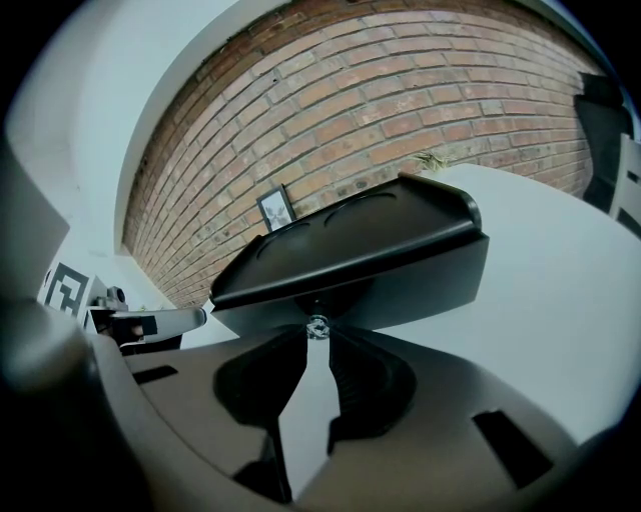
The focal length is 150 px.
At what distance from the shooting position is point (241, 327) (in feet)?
0.484

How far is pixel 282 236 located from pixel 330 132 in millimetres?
351

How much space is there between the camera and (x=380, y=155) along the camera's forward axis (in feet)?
1.199

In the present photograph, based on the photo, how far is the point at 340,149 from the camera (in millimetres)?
373

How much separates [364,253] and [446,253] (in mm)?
61

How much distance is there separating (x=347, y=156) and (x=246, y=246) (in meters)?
0.360

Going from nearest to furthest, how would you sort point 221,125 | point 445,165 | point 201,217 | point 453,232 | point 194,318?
1. point 453,232
2. point 194,318
3. point 445,165
4. point 221,125
5. point 201,217

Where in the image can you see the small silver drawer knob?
[317,326]

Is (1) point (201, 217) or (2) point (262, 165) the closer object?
(2) point (262, 165)

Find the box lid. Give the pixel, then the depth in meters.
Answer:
(352, 251), 0.111 meters

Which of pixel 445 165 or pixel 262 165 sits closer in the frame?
pixel 445 165

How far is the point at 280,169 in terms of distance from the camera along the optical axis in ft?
1.381

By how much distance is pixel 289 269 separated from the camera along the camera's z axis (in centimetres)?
12.5

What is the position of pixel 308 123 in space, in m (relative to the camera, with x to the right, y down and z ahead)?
(-0.039, -0.356, 0.342)

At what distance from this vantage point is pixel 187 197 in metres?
0.502

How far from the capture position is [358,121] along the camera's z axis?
0.324 m

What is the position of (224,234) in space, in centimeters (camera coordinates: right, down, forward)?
(-42.1, -7.7, 58.1)

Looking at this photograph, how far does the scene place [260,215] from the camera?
0.515 metres

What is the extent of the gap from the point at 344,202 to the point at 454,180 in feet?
0.993
